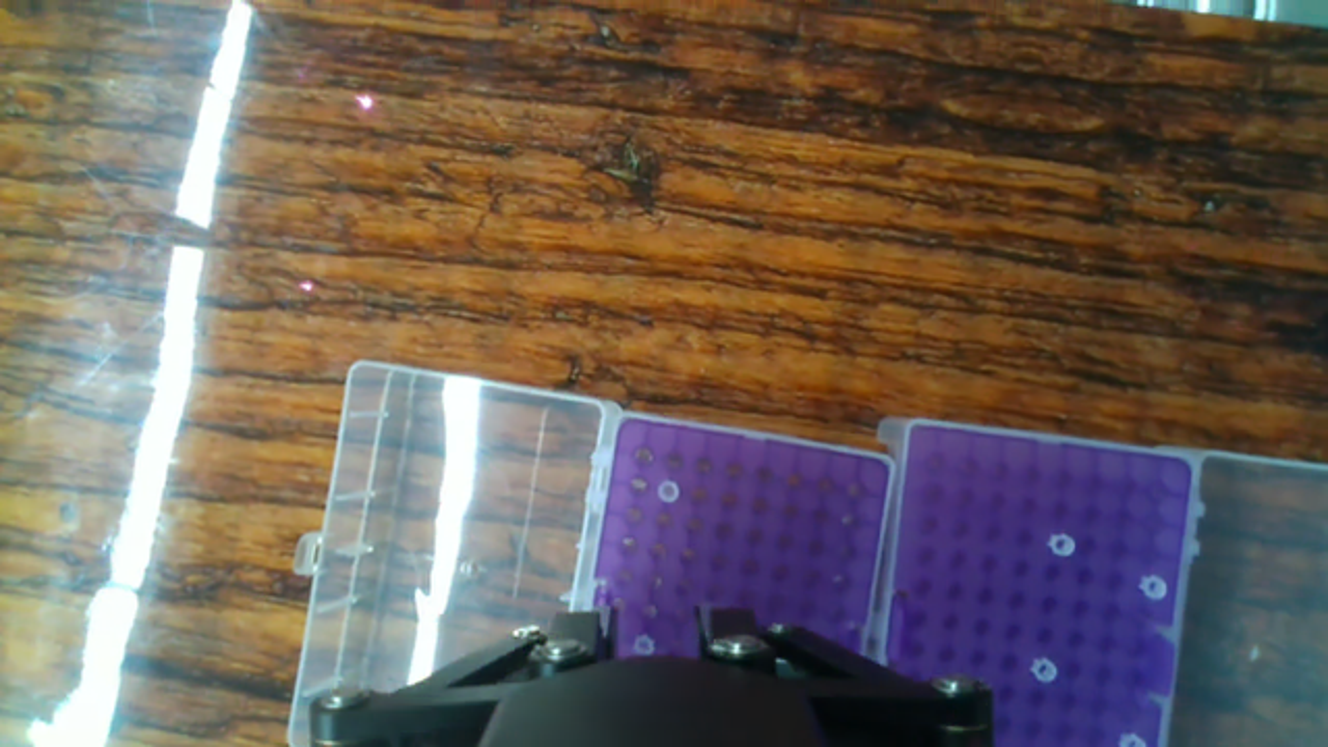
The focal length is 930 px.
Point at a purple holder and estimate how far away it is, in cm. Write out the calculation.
Pixel: (743, 515)
Endpoints: (602, 533), (878, 565)
Size in the image = √((878 - 602)² + (565 - 533)²) = 278 px
Actual size ≈ 8.0 cm
Depth = focal length · actual size / size in the image = 930 · 8.0 / 278 = 26.8 cm
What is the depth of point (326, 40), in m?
0.321
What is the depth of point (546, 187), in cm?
31.8
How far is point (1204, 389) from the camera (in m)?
0.309
